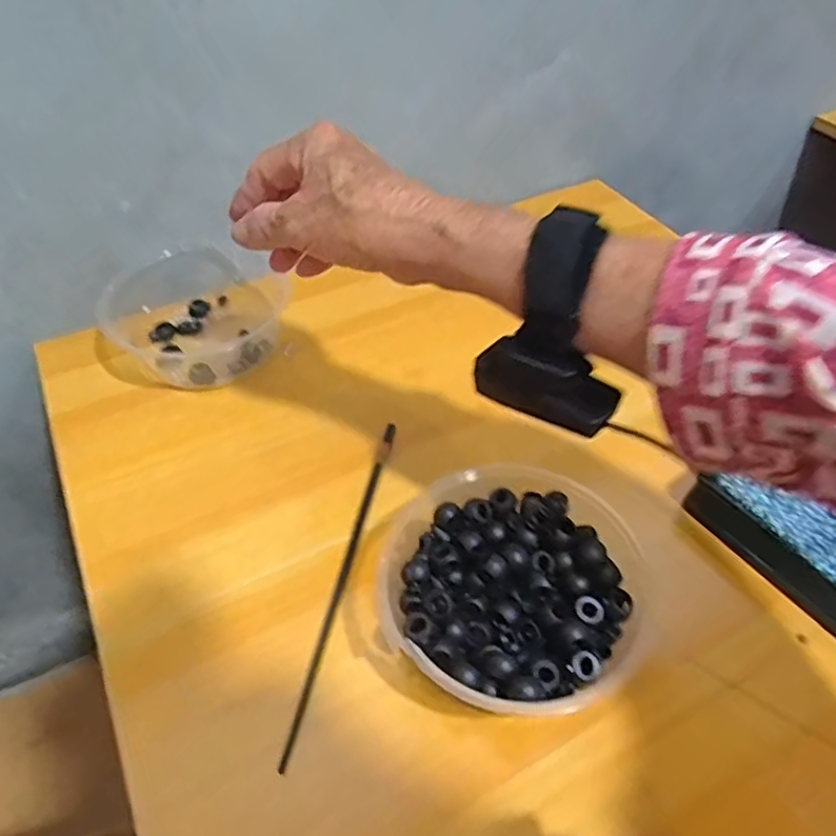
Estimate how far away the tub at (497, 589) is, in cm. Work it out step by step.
Opposite edges: (378, 586), (647, 586)
Real size ≈ 15.5 cm
Size in the image = 647 - 378 = 269 px
Focal length ≈ 650 px
Depth = focal length * real size / size in the image = 650 * 15.5 / 269 = 37.5 cm
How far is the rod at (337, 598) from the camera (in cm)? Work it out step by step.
Opposite edges: (391, 424), (279, 774)
Real size ≈ 23.1 cm
Size in the image = sqrt((391 - 279)^2 + (774 - 424)^2) = 367 px
Depth = focal length * real size / size in the image = 650 * 23.1 / 367 = 40.9 cm
